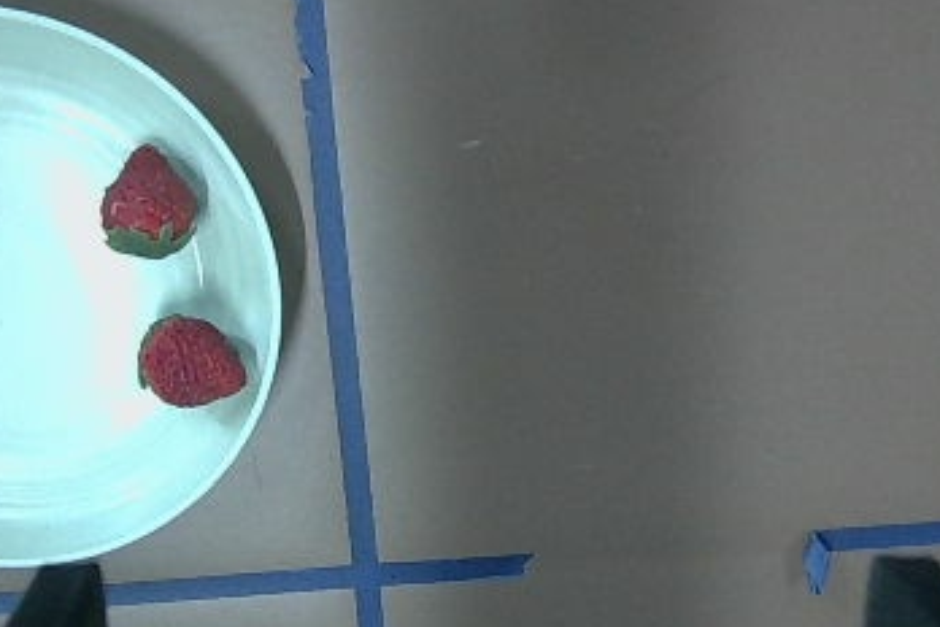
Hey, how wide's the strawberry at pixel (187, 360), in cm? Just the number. 3.4
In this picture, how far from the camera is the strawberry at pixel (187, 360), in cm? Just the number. 41.9
